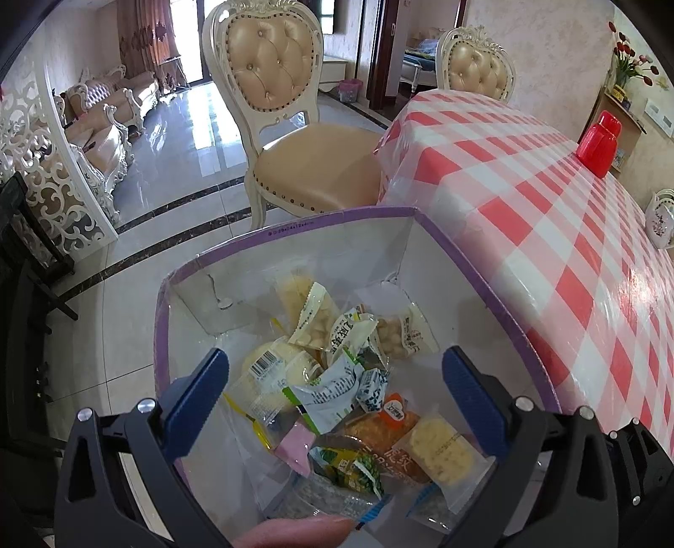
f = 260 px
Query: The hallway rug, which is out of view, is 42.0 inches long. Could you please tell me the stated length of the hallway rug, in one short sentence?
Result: The hallway rug is stated to be 42.0 inches long.
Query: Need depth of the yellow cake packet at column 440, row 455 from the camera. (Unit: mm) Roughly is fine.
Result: I'd estimate 148 mm.
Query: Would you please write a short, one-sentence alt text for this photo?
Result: A gripper reaches into a white container of wrapped snacks beside a dining table in a tiled room.
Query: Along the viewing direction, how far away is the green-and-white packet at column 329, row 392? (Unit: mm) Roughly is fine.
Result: 188 mm or so.
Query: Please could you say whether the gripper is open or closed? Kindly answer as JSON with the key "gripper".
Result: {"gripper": "open"}
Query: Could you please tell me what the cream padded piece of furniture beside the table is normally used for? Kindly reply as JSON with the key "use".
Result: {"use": "sitting on"}
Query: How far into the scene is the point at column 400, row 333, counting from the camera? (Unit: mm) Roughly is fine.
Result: 270 mm, roughly.
